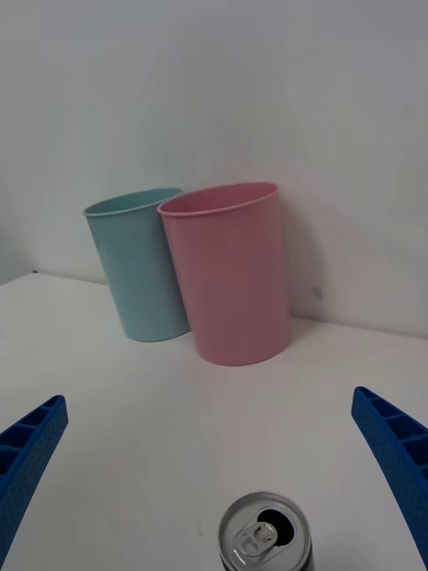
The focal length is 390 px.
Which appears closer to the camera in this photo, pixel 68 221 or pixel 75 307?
pixel 75 307

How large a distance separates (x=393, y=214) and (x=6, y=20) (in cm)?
80.4

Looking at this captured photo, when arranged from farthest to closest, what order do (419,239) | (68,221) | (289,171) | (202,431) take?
1. (68,221)
2. (289,171)
3. (419,239)
4. (202,431)

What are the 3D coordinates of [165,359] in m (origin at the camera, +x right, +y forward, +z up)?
(-0.074, 0.580, -0.113)

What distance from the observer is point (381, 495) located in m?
0.326

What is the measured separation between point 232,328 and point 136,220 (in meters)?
0.203

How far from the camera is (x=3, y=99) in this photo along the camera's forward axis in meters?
0.861

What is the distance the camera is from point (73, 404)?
514 mm

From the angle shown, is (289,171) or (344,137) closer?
(344,137)

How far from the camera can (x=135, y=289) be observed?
0.595 m

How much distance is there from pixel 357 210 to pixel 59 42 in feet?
1.985

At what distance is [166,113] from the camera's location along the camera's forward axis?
0.617m

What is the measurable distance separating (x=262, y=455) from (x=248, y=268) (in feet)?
0.707

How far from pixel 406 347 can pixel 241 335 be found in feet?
0.718

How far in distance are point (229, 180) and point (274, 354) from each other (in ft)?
0.895

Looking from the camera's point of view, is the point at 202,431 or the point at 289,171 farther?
the point at 289,171

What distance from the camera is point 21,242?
1102mm

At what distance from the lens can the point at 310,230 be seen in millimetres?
557

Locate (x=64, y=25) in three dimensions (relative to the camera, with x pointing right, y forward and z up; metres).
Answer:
(-0.260, 0.666, 0.451)

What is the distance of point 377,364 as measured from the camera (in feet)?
1.596

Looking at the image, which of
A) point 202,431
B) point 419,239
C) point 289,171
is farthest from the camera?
point 289,171

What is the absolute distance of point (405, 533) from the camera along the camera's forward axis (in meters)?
0.294

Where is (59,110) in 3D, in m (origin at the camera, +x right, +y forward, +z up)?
(-0.309, 0.765, 0.350)
